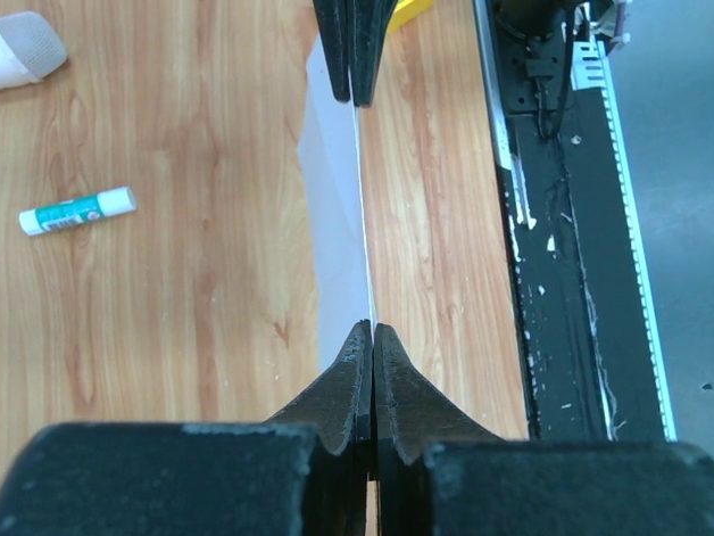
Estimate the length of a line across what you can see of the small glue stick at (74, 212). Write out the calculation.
Actual size ≈ 8.7 cm
Edges: (20, 226), (134, 197)
Size in the image = √((134 − 20)² + (226 − 197)²) = 118 px
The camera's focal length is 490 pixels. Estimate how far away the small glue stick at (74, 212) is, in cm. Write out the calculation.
Distance = focal length × actual size ÷ size in the image = 490 × 8.7 ÷ 118 = 36.1 cm
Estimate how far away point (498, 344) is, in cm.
43.4
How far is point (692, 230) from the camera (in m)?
0.47
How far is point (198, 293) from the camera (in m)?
0.40
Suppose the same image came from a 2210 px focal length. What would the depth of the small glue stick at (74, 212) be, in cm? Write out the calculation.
Distance = focal length × actual size ÷ size in the image = 2210 × 8.7 ÷ 118 = 162.9 cm
